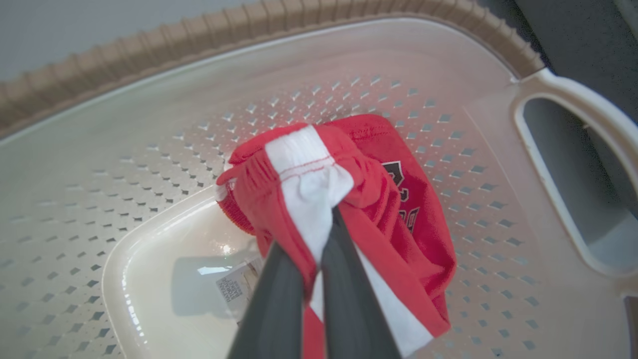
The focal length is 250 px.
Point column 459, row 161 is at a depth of 160 millimeters.
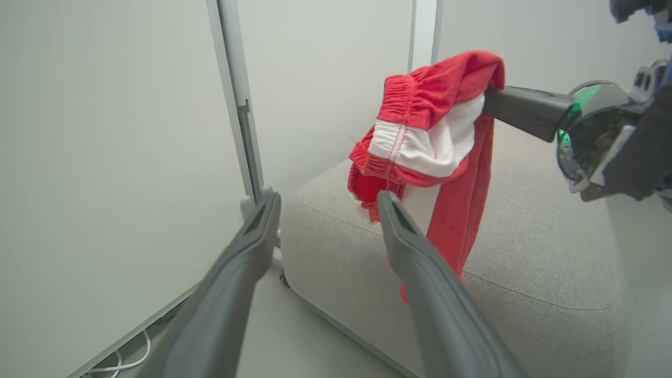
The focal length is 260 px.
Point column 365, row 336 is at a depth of 467 millimeters.
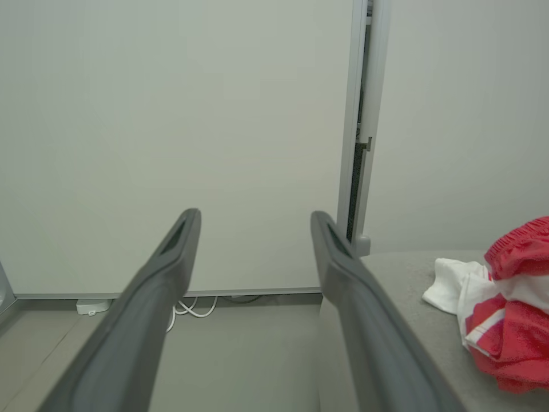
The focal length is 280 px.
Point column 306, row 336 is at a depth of 759 millimeters.
